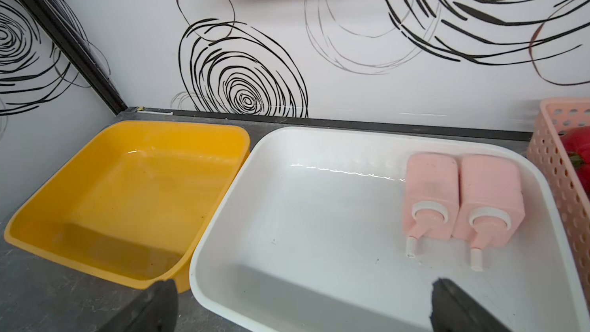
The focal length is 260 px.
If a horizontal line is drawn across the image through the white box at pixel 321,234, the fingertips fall below it.
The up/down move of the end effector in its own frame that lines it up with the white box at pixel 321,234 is 7.0 inches down.
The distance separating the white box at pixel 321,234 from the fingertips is 10.8 inches.
